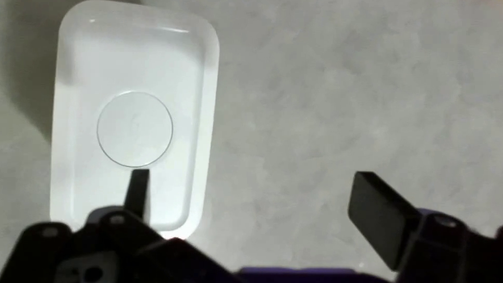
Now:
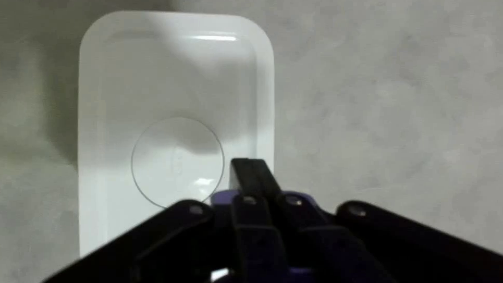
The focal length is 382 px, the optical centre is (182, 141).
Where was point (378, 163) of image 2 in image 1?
[320, 138]
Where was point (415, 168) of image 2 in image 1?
[349, 142]
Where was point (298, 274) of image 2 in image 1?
on the gripper
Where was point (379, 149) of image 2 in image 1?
[322, 126]
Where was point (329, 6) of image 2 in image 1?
[290, 1]
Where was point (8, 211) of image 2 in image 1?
[2, 175]
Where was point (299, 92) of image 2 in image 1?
[260, 76]
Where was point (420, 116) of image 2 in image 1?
[357, 99]
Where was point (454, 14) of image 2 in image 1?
[392, 13]
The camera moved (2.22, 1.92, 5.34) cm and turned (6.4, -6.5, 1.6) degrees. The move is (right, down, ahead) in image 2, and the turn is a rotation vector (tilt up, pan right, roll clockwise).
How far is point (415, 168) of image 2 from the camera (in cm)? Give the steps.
Same point in image 1: (349, 142)
Lens distortion: small
With the camera's turn undone = (349, 142) rotated by (-6.4, 6.5, -1.6) degrees = (405, 181)
Disparity in y = 181 - 168 = 13 px
Pixels from centre = 181 - 141 = 40 px
Depth = (focal length · move down - pixels from centre · move ahead) / disparity = (382 · 1.92 - 40 · 5.34) / 13 = (733.44 - 213.6) / 13 = 519.84 / 13 = 40.0 cm
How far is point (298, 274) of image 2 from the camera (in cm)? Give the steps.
Same point in image 1: it moves with the camera, so can't triangulate
Depth ≈ 9.5 cm
